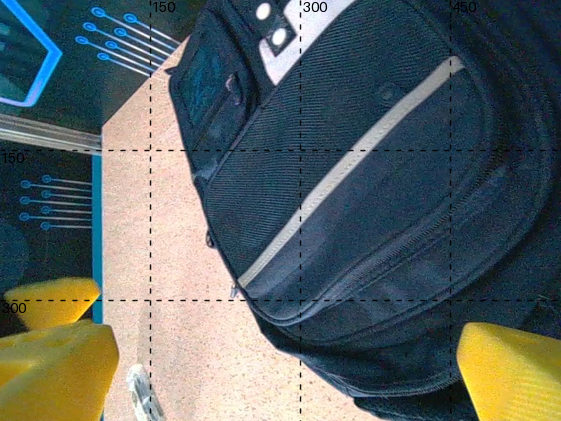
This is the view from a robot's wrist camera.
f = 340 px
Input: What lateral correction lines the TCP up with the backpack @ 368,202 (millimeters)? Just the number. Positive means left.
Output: -52
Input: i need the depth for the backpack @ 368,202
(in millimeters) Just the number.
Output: 215
